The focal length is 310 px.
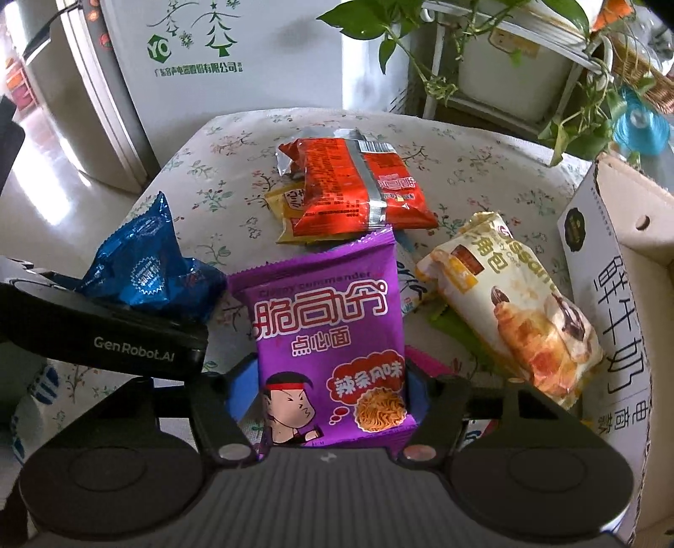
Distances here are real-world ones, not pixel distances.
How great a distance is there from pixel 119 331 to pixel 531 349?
0.167 metres

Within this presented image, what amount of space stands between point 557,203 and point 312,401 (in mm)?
309

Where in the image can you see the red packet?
(358,186)

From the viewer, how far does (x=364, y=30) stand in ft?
0.681

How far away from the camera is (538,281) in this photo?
135 millimetres

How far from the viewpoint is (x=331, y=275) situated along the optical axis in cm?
12.9

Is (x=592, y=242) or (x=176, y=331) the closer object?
(x=176, y=331)

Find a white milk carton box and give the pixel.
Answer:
(607, 295)

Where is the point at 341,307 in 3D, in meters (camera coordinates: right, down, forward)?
(0.006, 0.008, 0.126)

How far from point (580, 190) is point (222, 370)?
0.957 feet

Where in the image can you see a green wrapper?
(459, 329)

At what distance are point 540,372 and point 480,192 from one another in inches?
7.70

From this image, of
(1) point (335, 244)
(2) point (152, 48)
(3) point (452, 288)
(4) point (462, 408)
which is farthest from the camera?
(2) point (152, 48)

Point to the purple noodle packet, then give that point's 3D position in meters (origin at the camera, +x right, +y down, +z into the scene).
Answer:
(333, 333), at (0.002, 0.018, 0.123)

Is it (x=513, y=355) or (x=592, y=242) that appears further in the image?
(x=592, y=242)

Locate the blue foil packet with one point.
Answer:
[145,264]

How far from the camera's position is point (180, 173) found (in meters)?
0.287

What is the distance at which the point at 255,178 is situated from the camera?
0.271 metres

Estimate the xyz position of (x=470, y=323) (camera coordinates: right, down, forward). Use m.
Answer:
(0.071, 0.017, 0.143)

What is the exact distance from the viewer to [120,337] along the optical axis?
91mm

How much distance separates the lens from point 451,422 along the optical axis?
0.065 metres

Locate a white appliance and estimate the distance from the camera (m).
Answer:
[253,51], 0.310 m

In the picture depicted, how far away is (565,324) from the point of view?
12.2 centimetres
